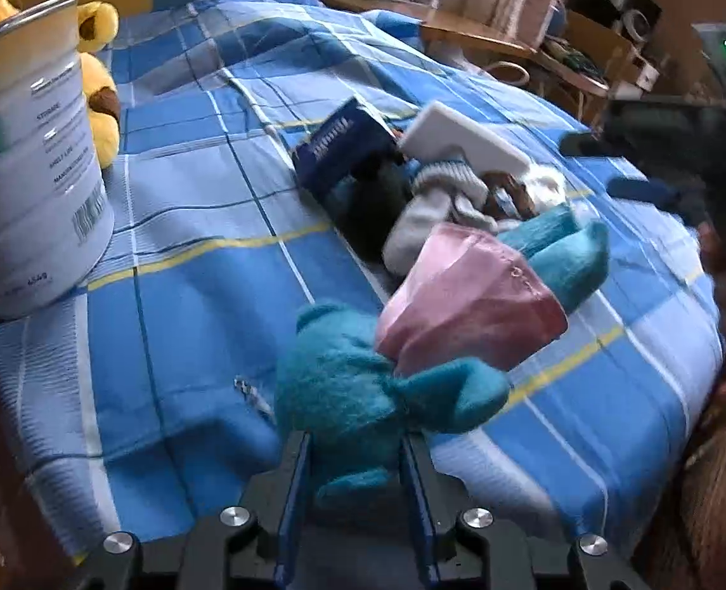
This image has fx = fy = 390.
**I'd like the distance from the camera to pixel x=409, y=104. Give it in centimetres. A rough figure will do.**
Its depth is about 41cm.

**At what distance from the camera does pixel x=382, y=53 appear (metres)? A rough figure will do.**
About 0.50m.

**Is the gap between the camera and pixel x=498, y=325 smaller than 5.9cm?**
No.

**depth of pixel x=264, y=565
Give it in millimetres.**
Pixel x=264, y=565 sits about 59mm away.

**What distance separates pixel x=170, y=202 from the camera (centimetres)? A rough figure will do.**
Its depth is about 25cm.

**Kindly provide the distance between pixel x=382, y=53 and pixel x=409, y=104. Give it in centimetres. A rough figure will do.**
Looks like 17cm.

